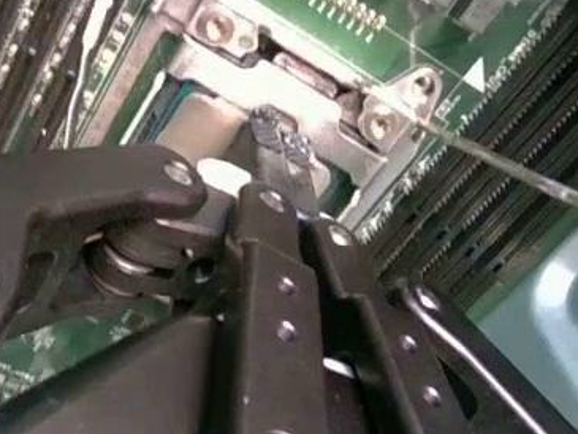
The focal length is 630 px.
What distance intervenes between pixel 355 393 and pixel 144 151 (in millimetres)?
54

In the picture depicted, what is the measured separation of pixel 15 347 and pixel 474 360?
0.476 ft

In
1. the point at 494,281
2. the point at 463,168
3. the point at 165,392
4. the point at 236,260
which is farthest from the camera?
the point at 494,281

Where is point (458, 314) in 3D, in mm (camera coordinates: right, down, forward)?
(31, 18, 122)

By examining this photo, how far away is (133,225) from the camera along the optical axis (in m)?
0.103

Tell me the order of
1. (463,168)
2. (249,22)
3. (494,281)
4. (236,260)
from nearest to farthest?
(236,260), (249,22), (463,168), (494,281)

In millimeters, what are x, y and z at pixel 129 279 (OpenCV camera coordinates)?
(-27, 11, 105)

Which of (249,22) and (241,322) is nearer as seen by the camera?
(241,322)

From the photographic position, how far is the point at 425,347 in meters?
0.099

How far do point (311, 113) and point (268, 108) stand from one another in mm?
10

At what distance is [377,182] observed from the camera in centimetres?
16.9

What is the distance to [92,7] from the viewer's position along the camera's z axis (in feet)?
0.456

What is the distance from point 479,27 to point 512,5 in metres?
0.012

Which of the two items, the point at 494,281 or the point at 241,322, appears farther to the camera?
the point at 494,281

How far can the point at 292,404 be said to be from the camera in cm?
7.1

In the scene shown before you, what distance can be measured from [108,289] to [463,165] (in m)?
0.100

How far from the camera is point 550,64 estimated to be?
15.3 cm

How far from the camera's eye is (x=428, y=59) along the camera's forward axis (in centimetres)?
15.5

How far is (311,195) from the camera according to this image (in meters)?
0.139

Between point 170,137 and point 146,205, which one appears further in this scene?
point 170,137

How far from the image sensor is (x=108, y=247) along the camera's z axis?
105mm

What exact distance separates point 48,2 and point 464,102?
10.3cm

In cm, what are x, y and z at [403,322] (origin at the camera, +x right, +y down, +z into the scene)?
(1.8, 1.7, 10.3)
